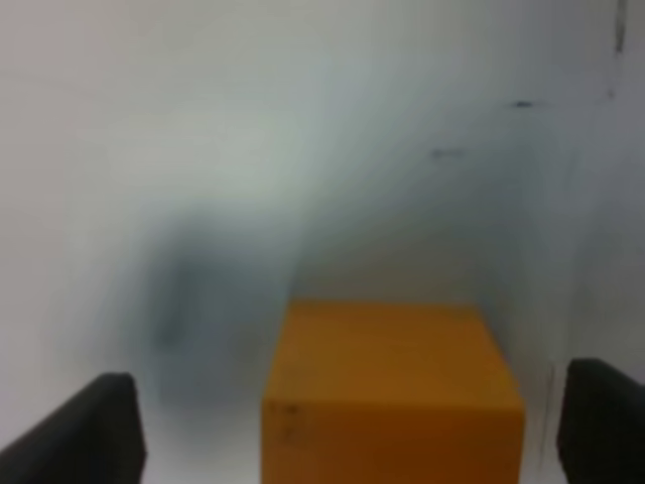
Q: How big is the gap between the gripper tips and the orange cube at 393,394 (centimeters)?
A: roughly 2.5 cm
